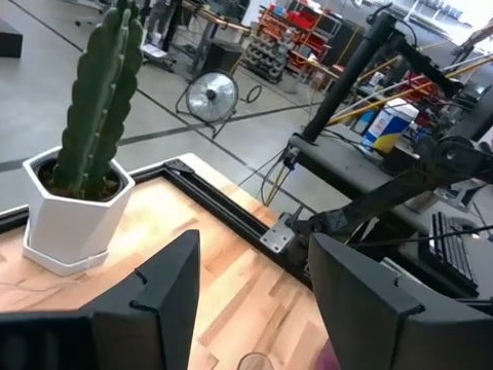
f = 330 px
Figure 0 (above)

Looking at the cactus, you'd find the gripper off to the right in this shot.
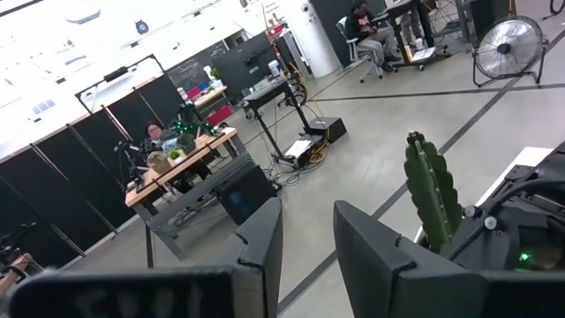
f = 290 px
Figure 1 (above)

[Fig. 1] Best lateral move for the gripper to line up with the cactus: right.
